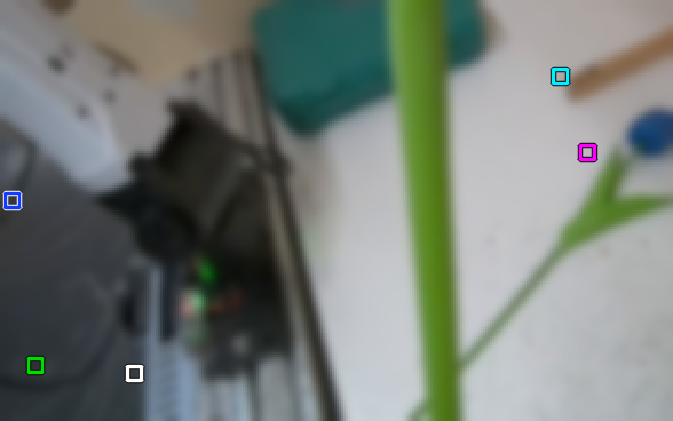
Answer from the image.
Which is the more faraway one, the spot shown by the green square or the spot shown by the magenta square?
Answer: spot shown by the green square
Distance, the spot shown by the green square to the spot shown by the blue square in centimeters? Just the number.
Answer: 22.3
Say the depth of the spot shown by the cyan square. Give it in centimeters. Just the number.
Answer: 47.2
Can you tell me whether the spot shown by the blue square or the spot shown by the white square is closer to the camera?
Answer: spot shown by the white square
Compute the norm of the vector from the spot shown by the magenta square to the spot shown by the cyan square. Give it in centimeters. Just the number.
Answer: 10.1
